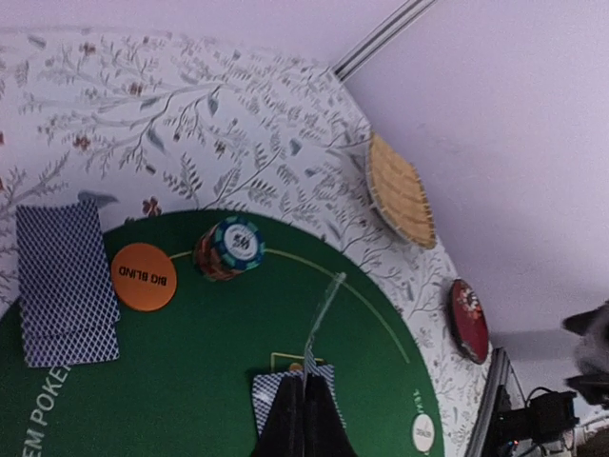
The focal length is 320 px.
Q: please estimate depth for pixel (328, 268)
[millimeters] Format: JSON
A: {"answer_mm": 337}
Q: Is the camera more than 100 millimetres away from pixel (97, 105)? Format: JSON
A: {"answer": true}
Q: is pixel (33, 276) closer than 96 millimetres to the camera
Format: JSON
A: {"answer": false}
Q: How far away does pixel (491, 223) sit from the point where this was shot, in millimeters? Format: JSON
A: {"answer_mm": 582}
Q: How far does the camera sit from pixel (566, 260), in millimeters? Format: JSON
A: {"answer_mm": 499}
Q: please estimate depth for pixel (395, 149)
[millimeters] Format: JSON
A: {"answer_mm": 666}
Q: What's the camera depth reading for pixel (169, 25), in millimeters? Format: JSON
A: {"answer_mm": 327}
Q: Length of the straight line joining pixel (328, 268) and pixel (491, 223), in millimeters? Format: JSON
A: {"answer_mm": 435}
